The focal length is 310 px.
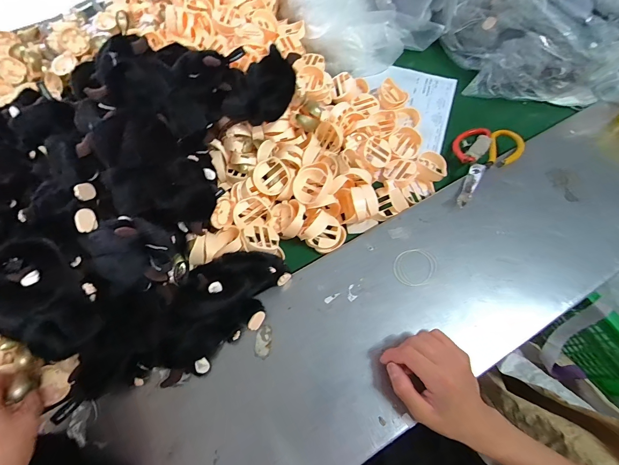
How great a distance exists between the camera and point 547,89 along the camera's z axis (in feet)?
2.010

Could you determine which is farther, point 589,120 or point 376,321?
point 589,120

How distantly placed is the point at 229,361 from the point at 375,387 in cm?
19.1

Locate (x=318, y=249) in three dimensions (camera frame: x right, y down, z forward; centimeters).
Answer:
(1.4, 2.7, 48.8)

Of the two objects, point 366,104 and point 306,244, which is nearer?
point 306,244

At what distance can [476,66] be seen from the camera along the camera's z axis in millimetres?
630

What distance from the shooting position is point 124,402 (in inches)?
15.33

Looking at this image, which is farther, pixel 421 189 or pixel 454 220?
pixel 421 189

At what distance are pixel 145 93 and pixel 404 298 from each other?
437 millimetres

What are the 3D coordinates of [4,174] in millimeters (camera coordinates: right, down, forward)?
(-411, -79, 424)

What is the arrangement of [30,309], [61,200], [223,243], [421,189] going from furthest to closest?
[421,189], [223,243], [61,200], [30,309]

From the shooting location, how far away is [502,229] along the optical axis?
47.9 cm

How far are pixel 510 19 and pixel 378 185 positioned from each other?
0.410 m

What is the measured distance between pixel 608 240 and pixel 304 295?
462 mm

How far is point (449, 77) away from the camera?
66.3 centimetres

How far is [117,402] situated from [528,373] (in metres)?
0.754

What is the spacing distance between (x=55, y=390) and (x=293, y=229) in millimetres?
385

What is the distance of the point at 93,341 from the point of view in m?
0.348

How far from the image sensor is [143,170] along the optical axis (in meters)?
0.364

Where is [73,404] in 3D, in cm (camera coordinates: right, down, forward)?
(-26.7, 19.4, 35.7)

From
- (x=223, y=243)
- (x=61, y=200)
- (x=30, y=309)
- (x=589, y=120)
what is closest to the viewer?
(x=30, y=309)

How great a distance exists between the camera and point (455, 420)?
336mm

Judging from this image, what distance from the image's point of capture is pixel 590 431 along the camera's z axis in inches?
22.23
